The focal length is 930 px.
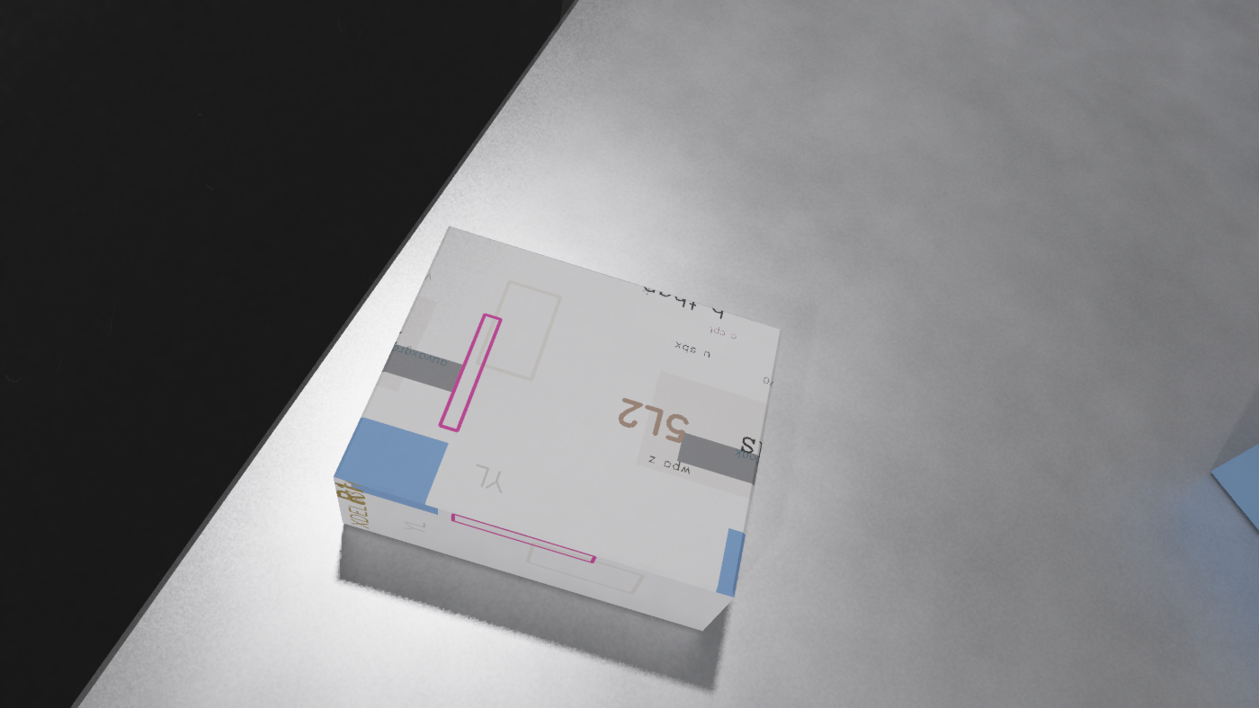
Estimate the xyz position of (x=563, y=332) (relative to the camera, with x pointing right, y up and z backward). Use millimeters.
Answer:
(-15, 5, -209)

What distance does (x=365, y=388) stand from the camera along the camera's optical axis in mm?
223

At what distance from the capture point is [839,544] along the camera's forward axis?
0.738 feet

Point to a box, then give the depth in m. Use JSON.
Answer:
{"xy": [566, 430], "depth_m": 0.197}

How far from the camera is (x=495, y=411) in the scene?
0.20 meters

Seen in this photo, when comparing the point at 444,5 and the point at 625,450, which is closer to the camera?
the point at 625,450

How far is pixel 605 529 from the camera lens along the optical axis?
187mm

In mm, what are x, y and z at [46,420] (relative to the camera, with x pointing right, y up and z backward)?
(-197, -22, -315)

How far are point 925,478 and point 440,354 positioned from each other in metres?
0.13

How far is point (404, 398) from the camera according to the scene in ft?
0.64

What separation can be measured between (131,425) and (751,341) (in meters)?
0.27

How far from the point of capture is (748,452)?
0.20 metres

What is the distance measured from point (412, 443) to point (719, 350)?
0.237 feet

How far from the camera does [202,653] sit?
18.7cm

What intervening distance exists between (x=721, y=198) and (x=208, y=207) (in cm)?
20.4

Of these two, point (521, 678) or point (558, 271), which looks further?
point (558, 271)

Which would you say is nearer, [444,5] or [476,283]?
[476,283]

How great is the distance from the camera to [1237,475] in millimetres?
249
